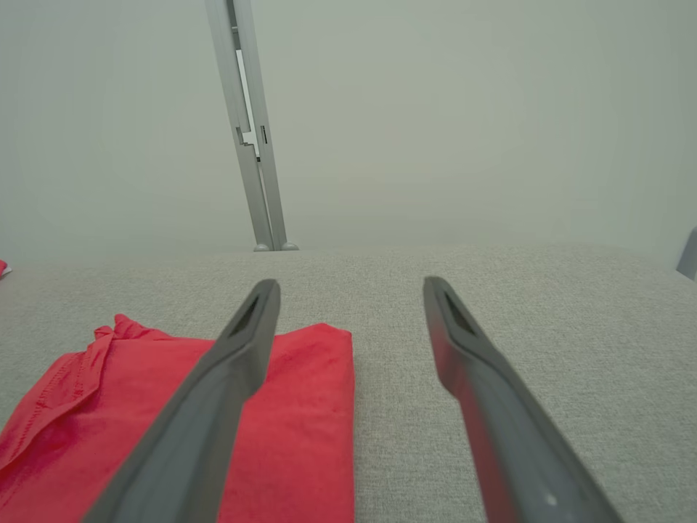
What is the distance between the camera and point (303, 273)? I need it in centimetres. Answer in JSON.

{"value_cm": 42.8}

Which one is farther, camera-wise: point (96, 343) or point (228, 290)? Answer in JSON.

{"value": "point (228, 290)"}

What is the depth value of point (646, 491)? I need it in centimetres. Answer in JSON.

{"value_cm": 19.5}

